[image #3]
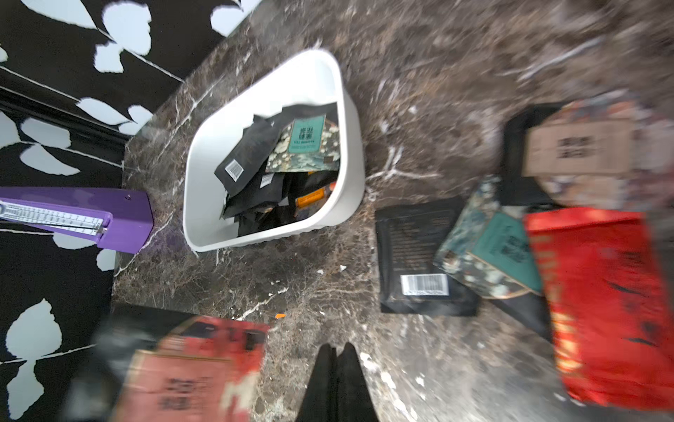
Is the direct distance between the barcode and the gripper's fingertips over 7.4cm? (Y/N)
Y
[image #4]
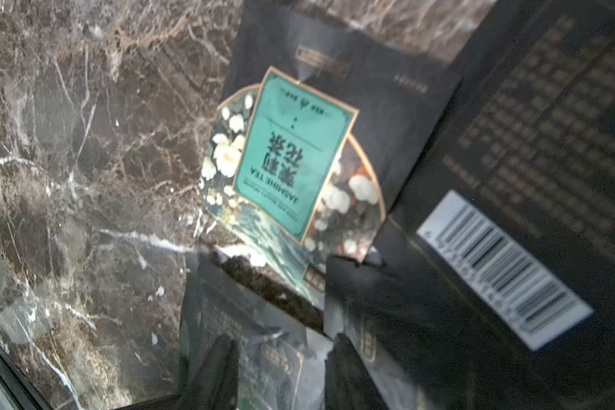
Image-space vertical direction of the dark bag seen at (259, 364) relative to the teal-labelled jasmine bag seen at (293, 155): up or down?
Down
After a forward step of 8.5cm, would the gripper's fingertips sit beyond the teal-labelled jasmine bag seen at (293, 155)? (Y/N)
Y
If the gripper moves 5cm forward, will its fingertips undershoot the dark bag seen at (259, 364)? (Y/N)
N
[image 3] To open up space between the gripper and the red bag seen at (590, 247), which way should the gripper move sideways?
Left
